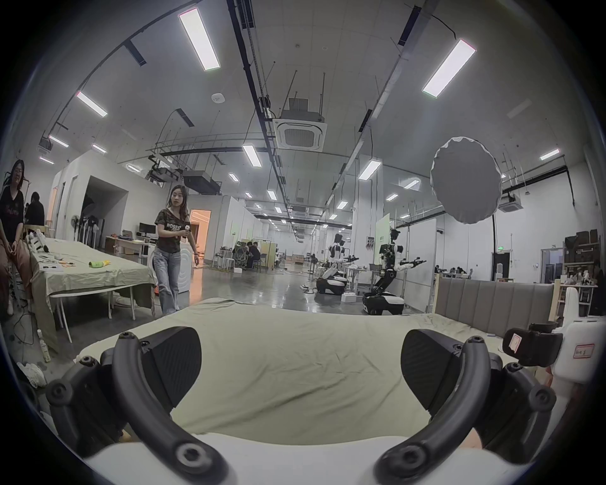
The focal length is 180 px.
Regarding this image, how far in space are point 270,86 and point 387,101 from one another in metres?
3.328

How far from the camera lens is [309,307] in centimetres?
311.0

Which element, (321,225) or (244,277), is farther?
(321,225)

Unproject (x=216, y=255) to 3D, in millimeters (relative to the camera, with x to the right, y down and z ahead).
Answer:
(-3607, 520, 6879)

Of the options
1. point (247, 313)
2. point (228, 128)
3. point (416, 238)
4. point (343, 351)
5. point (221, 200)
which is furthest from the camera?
point (221, 200)

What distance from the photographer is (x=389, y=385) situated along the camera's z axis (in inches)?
17.11

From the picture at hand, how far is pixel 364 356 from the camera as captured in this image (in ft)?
2.146

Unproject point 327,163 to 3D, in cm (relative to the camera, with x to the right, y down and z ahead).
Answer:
(110.2, -365.0, 766.3)

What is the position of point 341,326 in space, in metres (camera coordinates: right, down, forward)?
(0.249, 0.530, 1.056)

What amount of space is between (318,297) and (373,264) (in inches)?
61.49

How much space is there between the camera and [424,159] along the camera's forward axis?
5.798m

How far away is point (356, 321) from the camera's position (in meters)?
1.152

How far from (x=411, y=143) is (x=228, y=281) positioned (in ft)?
24.793

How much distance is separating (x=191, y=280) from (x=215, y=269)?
8.363 ft

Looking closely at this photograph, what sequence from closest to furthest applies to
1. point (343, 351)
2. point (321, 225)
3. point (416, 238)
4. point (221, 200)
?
1. point (343, 351)
2. point (416, 238)
3. point (221, 200)
4. point (321, 225)

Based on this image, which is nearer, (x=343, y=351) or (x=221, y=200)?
(x=343, y=351)

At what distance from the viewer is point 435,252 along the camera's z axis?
2.655 m

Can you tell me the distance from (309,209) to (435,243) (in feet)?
23.534

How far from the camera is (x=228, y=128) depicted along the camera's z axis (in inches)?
215.39

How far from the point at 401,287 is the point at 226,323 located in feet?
12.947

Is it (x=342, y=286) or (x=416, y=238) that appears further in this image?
(x=342, y=286)

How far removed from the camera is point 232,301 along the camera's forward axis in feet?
4.232

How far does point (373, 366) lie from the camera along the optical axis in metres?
0.566
